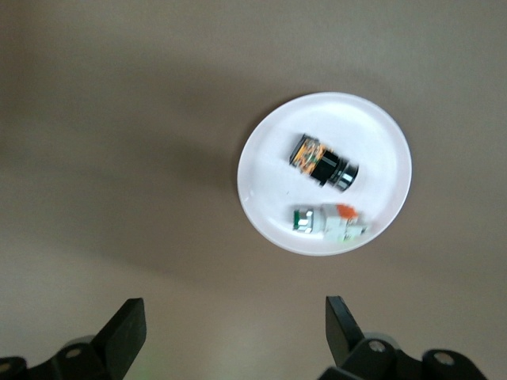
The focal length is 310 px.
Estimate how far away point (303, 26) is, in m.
0.291
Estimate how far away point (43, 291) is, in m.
0.433
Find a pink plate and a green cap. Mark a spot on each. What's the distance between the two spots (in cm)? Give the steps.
Pink plate: at (381, 134), depth ≈ 31.5 cm
Green cap: at (330, 222), depth ≈ 33.5 cm
Difference across the image ≈ 10.4 cm
Depth difference = 33.5 − 31.5 = 2.0 cm
Distance = √(difference across the image² + depth difference²) = √(10.4² + 2.0²) = 10.6 cm
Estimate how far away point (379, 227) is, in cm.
34.8
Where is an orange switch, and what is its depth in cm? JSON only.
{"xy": [320, 162], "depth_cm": 30.6}
